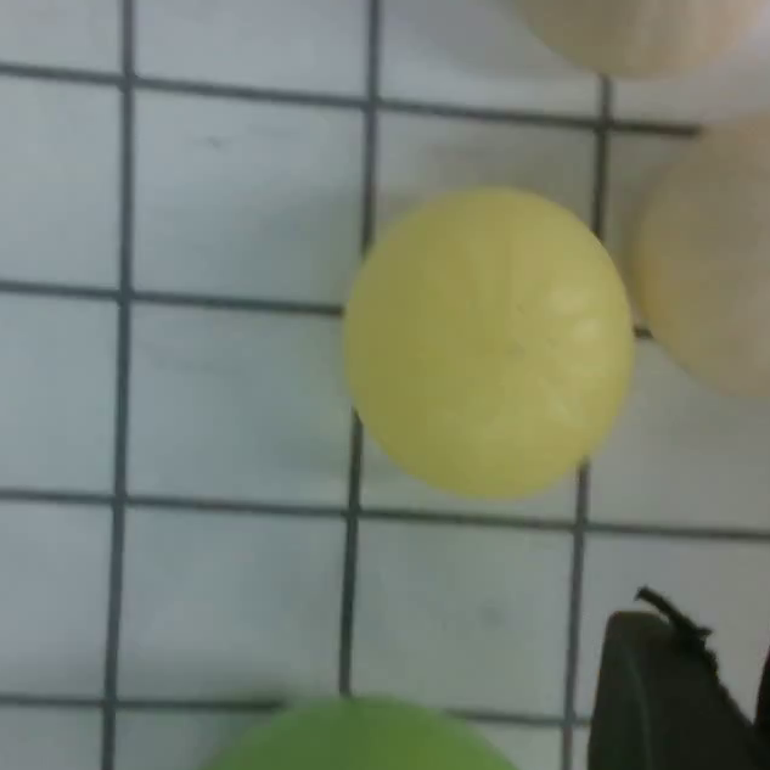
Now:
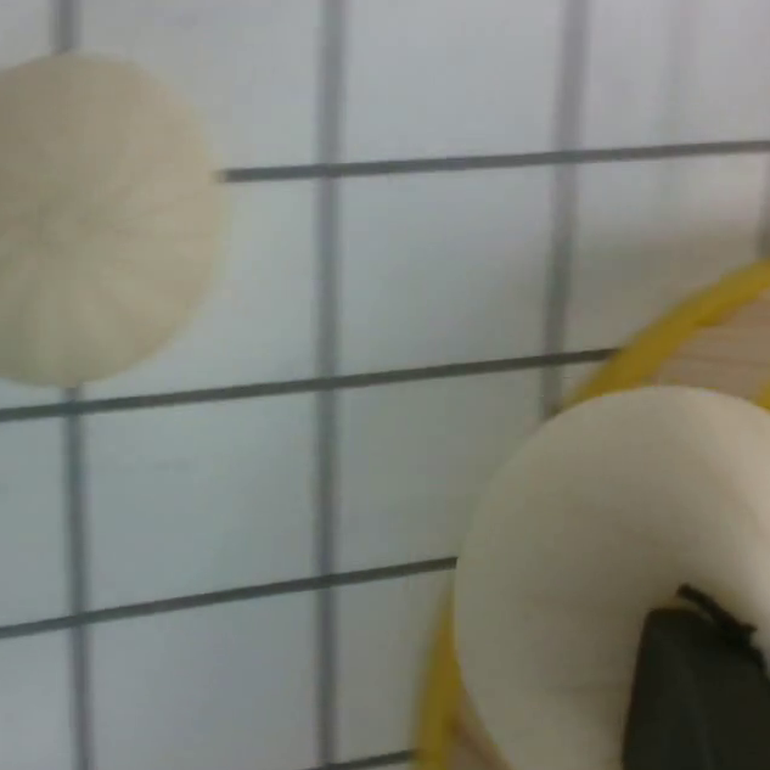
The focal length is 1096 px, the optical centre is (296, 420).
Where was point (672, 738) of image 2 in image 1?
on the gripper
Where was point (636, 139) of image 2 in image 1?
out of view
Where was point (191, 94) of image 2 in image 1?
out of view
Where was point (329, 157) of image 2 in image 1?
out of view
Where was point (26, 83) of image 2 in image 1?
out of view
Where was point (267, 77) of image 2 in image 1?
out of view
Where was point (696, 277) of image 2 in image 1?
out of view
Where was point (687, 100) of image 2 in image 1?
out of view
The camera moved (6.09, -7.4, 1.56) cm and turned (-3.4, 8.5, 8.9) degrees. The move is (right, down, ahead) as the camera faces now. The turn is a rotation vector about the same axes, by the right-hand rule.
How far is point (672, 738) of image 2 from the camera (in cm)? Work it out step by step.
Match in image 1: it moves with the camera, so can't triangulate
Depth by eye ~ 10.2 cm
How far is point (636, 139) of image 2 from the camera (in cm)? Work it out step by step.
Match in image 1: out of view, so can't triangulate
Depth by eye ~ 22.0 cm
